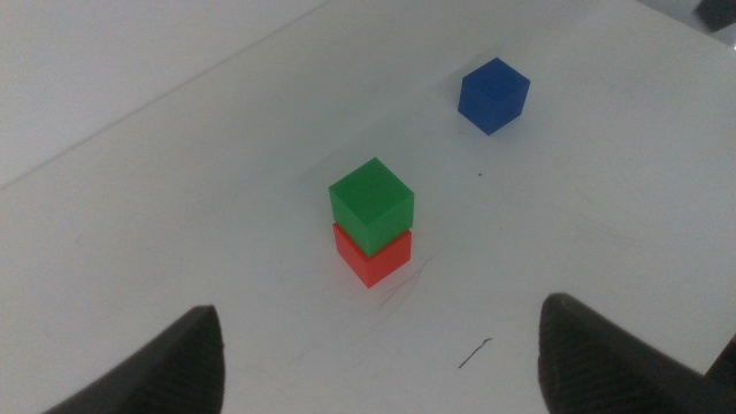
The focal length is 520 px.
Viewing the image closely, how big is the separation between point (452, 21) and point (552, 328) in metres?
0.665

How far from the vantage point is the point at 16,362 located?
475 mm

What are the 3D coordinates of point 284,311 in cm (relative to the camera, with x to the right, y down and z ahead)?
(-8.3, 9.4, 48.3)

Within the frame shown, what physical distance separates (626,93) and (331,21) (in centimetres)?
38.9

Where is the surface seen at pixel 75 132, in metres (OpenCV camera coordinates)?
(-0.332, -0.086, 0.582)

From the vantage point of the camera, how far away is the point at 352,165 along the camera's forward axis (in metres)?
0.579

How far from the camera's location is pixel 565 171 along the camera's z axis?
1.794ft

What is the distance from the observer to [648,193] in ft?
1.712

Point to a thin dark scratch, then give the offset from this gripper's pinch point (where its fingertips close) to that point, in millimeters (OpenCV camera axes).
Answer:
(478, 347), offset (87, 90, 329)

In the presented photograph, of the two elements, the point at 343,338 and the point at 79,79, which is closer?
the point at 343,338

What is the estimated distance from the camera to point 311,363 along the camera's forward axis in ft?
1.486

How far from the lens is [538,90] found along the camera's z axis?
61.8cm

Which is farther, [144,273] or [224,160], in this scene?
[224,160]

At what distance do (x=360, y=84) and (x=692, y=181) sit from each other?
1.257ft

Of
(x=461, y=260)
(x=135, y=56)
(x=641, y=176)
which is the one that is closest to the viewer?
(x=461, y=260)

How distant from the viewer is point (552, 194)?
532 millimetres

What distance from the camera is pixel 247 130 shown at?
62.4cm

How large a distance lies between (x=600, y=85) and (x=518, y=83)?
12.9 centimetres
